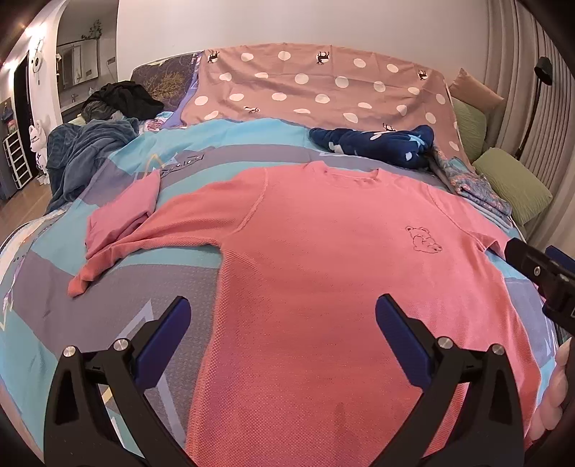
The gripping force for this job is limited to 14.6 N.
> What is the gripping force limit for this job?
14.6 N
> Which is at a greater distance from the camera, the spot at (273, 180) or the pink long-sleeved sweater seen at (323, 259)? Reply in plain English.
The spot at (273, 180), I'd say.
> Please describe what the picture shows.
A pink long-sleeved top is spread out on a bed with blue and grey striped bedding, with other fabrics and cushions around it and dark gripper jaws in the foreground.
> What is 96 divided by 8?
96 divided by 8 is 12.
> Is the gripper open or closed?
The gripper is open, with its two dark jaws wide apart.
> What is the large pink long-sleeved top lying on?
A bed with striped bedding
